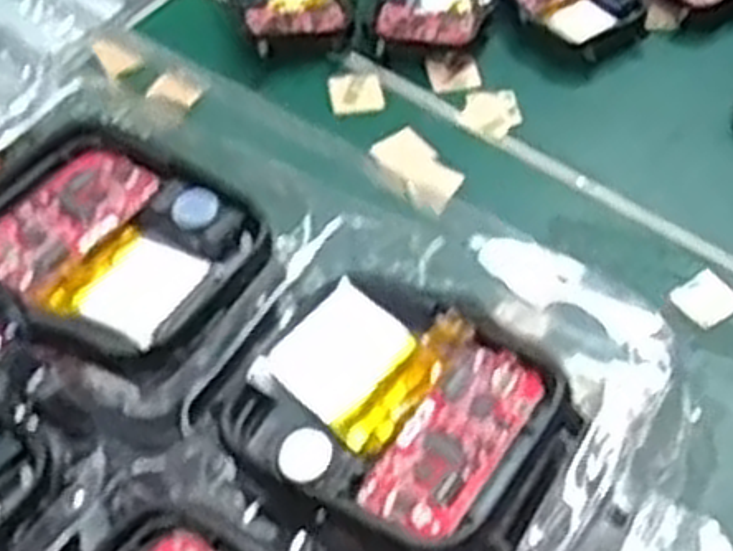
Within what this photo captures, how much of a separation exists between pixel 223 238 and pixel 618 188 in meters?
0.192

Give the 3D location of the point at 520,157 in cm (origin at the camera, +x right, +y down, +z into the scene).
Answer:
(4.6, -3.5, 37.6)

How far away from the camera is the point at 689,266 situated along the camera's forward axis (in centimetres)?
34.8

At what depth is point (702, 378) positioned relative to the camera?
0.328 metres

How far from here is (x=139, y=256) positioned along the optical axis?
203 mm

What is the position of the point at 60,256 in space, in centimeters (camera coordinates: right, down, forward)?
(-4.7, -0.3, 20.1)

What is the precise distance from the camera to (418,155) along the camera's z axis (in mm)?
377

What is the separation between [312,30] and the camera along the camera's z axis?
401 mm

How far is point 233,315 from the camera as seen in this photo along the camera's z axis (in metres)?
0.192

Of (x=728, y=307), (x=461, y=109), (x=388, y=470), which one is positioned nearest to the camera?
(x=388, y=470)

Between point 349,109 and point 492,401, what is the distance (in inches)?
8.81

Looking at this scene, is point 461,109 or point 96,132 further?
point 461,109

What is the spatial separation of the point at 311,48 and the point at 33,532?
254 millimetres

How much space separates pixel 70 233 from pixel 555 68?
9.06 inches

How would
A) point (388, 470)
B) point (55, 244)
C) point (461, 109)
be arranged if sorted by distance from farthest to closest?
point (461, 109), point (55, 244), point (388, 470)

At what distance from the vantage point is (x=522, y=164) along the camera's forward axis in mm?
374

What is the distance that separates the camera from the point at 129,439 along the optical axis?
180 millimetres

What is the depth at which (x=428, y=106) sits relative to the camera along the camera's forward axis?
1.278 ft

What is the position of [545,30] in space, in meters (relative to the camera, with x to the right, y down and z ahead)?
(0.057, -0.078, 0.402)

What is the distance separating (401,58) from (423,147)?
0.120 ft

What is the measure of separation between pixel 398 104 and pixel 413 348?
0.216 metres

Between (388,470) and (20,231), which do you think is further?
(20,231)

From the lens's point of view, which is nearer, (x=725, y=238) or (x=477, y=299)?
(x=477, y=299)
